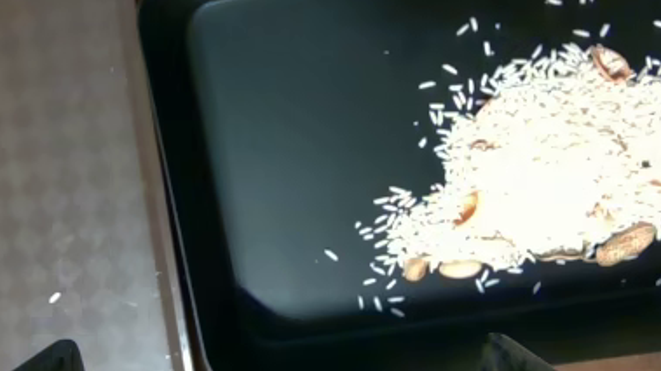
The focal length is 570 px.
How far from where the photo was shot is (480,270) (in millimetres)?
268

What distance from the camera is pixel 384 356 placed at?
260mm

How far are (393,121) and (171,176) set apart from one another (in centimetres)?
10.2

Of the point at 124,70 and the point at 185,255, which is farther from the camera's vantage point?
the point at 124,70

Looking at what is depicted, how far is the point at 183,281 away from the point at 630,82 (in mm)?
221

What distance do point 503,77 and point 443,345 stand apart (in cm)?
12.3

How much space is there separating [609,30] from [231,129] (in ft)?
0.564

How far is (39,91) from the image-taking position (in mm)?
262

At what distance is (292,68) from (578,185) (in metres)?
0.138

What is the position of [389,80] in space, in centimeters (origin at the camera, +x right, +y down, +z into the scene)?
(2.6, -4.7, 26.0)

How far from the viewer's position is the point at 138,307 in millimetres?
272

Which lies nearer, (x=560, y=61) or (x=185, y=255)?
(x=185, y=255)

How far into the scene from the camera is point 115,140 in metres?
0.264

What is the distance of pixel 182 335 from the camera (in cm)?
27.2

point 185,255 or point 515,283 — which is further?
point 515,283

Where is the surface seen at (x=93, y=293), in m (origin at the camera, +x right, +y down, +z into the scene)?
(-0.118, 0.054, 0.272)

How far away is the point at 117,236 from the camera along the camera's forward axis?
269 millimetres

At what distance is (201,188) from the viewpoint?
0.261 metres

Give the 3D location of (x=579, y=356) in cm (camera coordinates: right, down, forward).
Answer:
(9.8, 6.8, 23.6)

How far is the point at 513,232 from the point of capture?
266 mm

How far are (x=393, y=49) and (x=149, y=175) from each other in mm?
128
